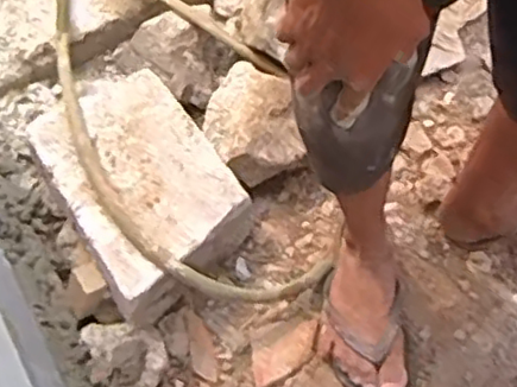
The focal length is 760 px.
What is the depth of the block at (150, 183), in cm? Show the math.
Opposite edges: (49, 109), (173, 304)
Physical size ≈ 31.0 cm
Size in pixels = √((173 - 49)² + (304 - 109)²) = 231 px
Distance from the camera = focal length × physical size / size in pixels = 760 × 31.0 / 231 = 102.0 cm
